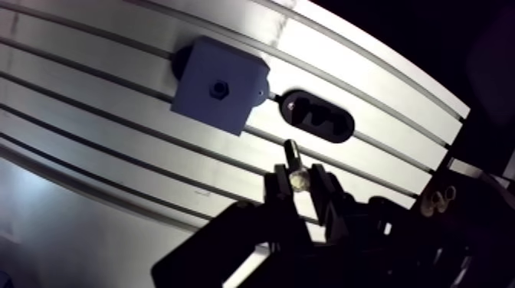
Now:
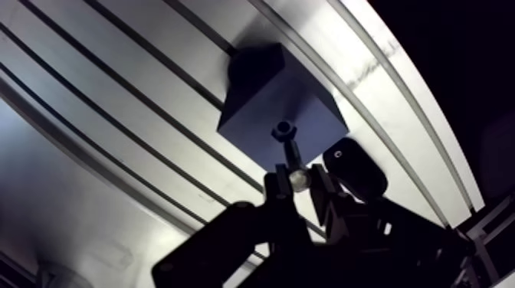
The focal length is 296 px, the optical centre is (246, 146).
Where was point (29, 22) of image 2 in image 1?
[20, 93]
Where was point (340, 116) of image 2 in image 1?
[264, 64]
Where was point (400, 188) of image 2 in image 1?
[369, 120]
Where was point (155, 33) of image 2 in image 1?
[113, 65]
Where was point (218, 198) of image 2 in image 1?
[213, 190]
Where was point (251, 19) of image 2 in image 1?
[177, 28]
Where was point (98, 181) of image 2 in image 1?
[109, 209]
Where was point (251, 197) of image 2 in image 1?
[240, 177]
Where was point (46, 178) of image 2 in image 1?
[67, 224]
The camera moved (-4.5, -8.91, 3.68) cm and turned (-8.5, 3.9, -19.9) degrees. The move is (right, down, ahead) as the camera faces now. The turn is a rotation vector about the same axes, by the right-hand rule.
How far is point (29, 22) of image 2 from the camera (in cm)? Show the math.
Match in image 1: (20, 93)
Lens distortion: too large to triangulate
Estimated depth ≈ 24.2 cm
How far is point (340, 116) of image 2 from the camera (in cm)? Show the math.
Match in image 1: (264, 64)
Lens distortion: small
With the camera's turn undone = (264, 64) rotated by (8.5, -3.9, 19.9) degrees = (280, 24)
Parallax in y = 24 - 116 = -92 px
Pixels from centre = 24 - 146 = -122 px
Depth = (focal length * move down - pixels from centre * move ahead) / parallax = (296 * (-8.91) - (-122) * 3.68) / (-92) = (-2637.36 - (-448.96)) / (-92) = -2188.4 / (-92) = 23.8 cm
